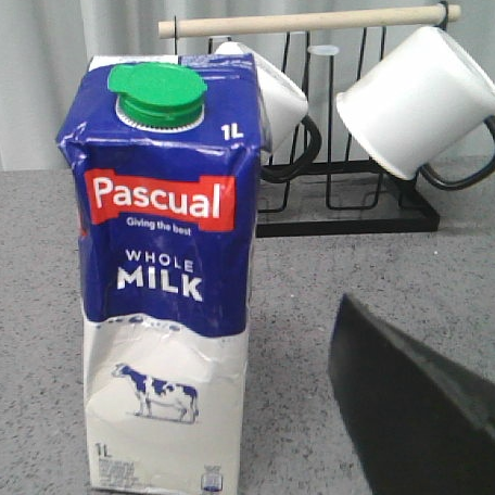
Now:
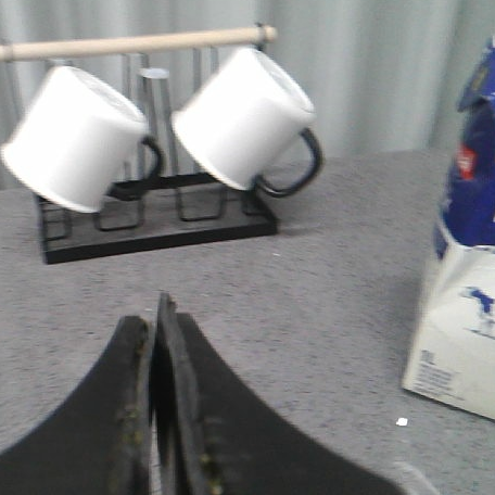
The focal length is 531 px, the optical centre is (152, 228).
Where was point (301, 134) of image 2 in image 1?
[485, 121]
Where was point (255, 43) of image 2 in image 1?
[437, 22]
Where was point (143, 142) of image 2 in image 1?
[303, 123]
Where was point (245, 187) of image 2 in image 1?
[409, 177]
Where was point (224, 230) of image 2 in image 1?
[376, 222]
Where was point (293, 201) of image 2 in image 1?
[457, 197]
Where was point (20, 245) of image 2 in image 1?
hidden
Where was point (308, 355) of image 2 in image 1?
[479, 363]
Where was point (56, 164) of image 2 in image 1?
hidden
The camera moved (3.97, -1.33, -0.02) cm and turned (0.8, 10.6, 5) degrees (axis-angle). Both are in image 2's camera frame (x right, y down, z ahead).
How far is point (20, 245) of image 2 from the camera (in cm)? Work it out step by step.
Same point in image 1: hidden, so can't triangulate
Depth ≈ 51.8 cm
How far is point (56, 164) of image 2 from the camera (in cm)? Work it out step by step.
Same point in image 1: hidden, so can't triangulate
Depth ≈ 40.7 cm
